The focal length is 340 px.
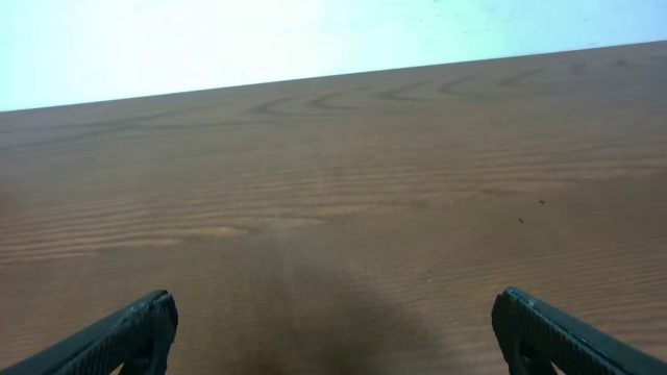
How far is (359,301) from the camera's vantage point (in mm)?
263

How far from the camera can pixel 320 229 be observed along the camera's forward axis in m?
0.322

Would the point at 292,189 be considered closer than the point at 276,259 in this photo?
No

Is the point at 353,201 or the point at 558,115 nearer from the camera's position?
the point at 353,201

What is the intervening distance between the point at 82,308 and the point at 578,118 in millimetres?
596

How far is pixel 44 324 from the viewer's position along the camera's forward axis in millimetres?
260

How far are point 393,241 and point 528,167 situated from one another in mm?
194

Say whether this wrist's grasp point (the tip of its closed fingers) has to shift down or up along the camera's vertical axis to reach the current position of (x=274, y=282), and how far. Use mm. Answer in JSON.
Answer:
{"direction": "down", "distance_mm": 45}

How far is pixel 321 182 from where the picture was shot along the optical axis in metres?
0.376

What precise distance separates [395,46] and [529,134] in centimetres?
28.1

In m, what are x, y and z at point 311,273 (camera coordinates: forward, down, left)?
(0.285, 0.072, 0.020)

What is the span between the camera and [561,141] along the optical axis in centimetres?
41.6

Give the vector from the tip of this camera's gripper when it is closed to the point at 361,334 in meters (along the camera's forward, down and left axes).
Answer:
(0.147, 0.072, -0.020)

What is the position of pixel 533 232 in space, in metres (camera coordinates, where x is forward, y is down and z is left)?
(0.307, 0.041, -0.180)

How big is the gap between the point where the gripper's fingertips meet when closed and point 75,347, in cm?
5.8

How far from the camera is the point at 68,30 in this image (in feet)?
1.654

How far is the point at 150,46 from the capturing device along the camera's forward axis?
0.532m

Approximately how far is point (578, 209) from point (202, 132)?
0.456m

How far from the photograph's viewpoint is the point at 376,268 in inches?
11.26

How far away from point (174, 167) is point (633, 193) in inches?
19.86

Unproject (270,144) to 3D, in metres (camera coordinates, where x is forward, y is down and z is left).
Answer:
(0.441, -0.057, 0.084)

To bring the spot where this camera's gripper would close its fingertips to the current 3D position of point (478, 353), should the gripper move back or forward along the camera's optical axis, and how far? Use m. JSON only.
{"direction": "forward", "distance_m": 0.133}

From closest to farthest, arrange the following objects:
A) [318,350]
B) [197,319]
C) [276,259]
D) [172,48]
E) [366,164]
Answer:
[318,350], [197,319], [276,259], [366,164], [172,48]

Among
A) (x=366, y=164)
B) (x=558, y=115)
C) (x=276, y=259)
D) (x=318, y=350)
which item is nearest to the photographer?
(x=318, y=350)

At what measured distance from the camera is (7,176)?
41.3 cm

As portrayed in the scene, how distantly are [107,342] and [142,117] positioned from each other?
53.1 cm

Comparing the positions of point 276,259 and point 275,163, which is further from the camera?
point 275,163
